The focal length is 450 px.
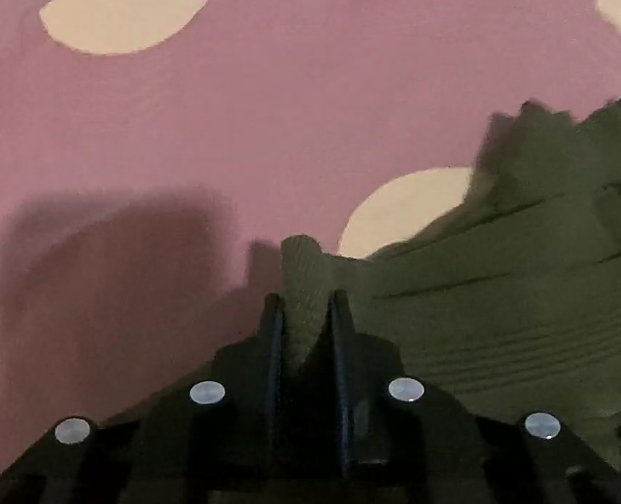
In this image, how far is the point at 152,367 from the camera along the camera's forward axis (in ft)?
0.396

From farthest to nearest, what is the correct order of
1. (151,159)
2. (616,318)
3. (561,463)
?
(151,159) → (616,318) → (561,463)

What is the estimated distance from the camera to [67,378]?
11.5cm

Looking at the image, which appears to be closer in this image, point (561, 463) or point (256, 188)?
point (561, 463)

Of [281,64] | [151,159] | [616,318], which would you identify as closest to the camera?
[616,318]

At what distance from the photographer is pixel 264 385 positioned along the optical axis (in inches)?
3.29

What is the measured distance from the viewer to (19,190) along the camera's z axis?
0.142m

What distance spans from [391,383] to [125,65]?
17.2 cm

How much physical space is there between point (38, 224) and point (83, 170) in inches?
1.06

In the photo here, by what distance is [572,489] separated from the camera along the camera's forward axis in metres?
0.056

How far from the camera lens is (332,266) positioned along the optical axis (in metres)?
0.129

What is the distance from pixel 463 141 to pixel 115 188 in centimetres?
13.4

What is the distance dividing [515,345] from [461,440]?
0.189ft

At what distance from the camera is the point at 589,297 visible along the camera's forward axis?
120 millimetres

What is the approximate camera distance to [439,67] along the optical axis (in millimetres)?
185

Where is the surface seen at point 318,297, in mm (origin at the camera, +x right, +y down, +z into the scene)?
(2, 12, 117)

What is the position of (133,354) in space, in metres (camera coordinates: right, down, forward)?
(-0.052, 0.031, 0.122)

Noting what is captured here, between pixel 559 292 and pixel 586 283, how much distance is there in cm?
1.2

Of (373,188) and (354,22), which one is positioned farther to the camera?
(354,22)

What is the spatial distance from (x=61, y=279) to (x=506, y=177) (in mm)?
156

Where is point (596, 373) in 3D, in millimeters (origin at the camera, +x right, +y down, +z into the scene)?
(86, 40, 111)

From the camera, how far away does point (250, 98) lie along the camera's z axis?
16.9 centimetres

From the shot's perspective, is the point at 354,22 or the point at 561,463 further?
the point at 354,22
